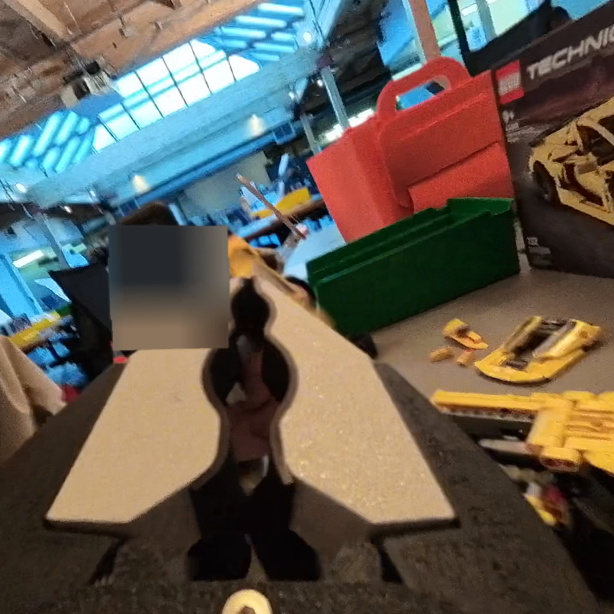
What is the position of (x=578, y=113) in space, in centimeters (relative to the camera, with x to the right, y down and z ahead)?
(26.7, -19.3, 47.7)

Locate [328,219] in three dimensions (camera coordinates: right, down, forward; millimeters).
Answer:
(158, -791, 4015)

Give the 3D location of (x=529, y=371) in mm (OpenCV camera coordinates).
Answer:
(191, 59, 399)

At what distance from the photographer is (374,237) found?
0.800 meters

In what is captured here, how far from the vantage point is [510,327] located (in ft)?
1.648

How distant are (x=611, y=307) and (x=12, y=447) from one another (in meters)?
0.608

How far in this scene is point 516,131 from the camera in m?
0.563

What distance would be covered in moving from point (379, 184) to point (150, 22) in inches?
209.91

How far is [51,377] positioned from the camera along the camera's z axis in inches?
156.78

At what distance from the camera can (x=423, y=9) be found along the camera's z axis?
5092 mm

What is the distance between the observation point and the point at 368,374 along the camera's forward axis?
0.094m

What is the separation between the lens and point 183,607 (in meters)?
0.047

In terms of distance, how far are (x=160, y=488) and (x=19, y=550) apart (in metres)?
0.021

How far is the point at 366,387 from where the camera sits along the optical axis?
90 mm

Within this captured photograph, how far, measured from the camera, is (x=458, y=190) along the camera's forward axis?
82.0 centimetres
